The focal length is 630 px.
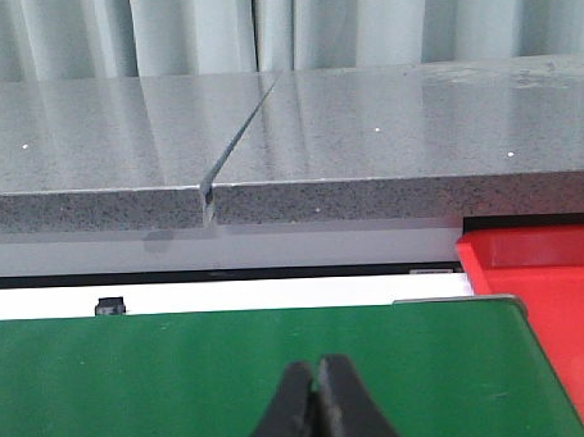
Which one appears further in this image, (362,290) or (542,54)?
(542,54)

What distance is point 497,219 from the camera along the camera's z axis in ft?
1.787

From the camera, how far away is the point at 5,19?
1.188m

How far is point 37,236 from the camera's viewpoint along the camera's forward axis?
1.881ft

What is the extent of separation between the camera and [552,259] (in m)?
0.547

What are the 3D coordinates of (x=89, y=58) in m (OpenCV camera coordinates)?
(-0.368, -0.291, 1.175)

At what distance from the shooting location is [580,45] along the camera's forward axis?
106.6cm

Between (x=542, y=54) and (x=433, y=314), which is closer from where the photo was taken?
(x=433, y=314)

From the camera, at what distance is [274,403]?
0.316ft

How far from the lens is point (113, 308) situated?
528mm

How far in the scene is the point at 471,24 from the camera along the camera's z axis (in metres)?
1.067

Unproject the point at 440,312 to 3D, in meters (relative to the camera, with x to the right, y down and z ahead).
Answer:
(0.088, 0.056, 0.371)

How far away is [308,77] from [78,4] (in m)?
0.440

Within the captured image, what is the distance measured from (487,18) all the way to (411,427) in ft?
3.044

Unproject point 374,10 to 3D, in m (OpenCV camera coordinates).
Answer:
(0.138, -0.347, 1.068)

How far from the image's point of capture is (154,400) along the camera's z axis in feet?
1.042

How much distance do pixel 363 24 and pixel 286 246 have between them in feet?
2.072

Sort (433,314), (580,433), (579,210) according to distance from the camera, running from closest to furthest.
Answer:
(580,433)
(433,314)
(579,210)

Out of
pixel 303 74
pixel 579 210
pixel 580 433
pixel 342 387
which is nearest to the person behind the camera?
pixel 342 387

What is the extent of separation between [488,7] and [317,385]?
1.071m

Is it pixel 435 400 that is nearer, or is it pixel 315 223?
pixel 435 400

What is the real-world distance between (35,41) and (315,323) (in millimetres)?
978

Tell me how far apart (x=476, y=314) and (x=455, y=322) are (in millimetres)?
15
